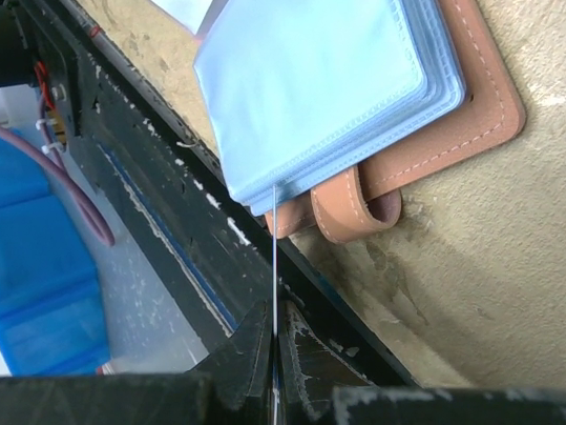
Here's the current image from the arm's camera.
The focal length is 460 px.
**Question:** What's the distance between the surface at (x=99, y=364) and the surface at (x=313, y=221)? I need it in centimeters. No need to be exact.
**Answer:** Approximately 56 centimeters.

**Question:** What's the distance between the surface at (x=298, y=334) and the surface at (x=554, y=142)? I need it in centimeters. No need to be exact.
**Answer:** Approximately 7 centimeters.

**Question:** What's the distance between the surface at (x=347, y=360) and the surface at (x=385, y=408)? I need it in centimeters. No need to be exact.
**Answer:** Approximately 15 centimeters.

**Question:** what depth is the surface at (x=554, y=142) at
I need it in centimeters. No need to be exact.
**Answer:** Approximately 9 centimeters.

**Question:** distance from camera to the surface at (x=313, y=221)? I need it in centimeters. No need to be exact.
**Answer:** Approximately 16 centimeters.

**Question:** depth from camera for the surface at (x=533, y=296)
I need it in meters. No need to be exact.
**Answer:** Approximately 0.11 meters.

